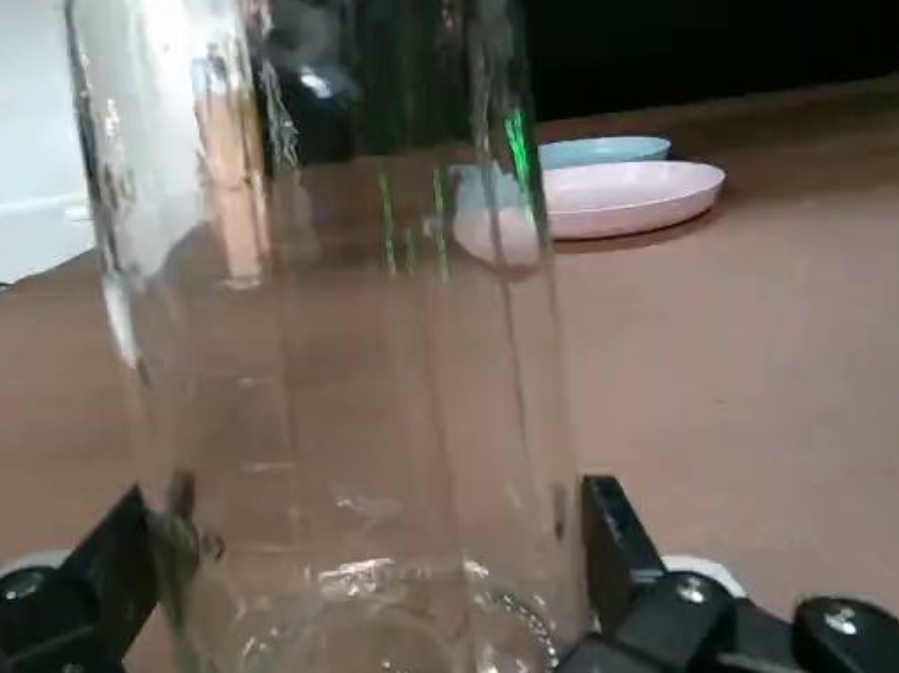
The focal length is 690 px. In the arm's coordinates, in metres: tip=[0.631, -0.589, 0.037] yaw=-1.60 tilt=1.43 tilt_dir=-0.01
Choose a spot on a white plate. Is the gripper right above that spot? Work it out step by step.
White plate: pixel (580, 192)
Going straight down, the gripper lands at: (410, 613)
Error right in the image: about 0.130 m
Error up in the image: about 0.419 m
Image right, in the arm's axes = (cos(yaw), sin(yaw)) = (cos(-1.60), sin(-1.60)) = (-0.029, -1.000)
Image up, in the arm's axes = (-sin(yaw), cos(yaw)) = (1.000, -0.029)
Move = error right * image right + error up * image up = 0.130 * (-0.029, -1.000) + 0.419 * (1.000, -0.029) = (0.415, -0.142) m
New position = tip + move = (0.631, -0.589) + (0.415, -0.142) = (1.046, -0.731) m
Distance to move = sqrt(0.415^2 + (-0.142)^2) = 0.439 m
Lined up (within 0.02 m)? 0.439 >= 0.02, so no
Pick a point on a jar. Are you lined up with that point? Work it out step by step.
Jar: pixel (298, 50)
Going straight down, the gripper lands at: (410, 613)
Error right in the image: about 0.006 m (measured in the arm's xy plane; from this camera angle, the point appears left of the landing spot)
Error up in the image: about -0.037 m (measured in the arm's xy plane; from this camera angle, the point appears above the landing spot)
Image right, in the arm's axes = (cos(yaw), sin(yaw)) = (cos(-1.60), sin(-1.60)) = (-0.029, -1.000)
Image up, in the arm's axes = (-sin(yaw), cos(yaw)) = (1.000, -0.029)
Move = error right * image right + error up * image up = 0.006 * (-0.029, -1.000) + (-0.037) * (1.000, -0.029) = (-0.037, -0.005) m
New position = tip + move = (0.631, -0.589) + (-0.037, -0.005) = (0.594, -0.594) m
Distance to move = sqrt((-0.037)^2 + (-0.005)^2) = 0.037 m
Lined up (within 0.02 m)? 0.037 >= 0.02, so no
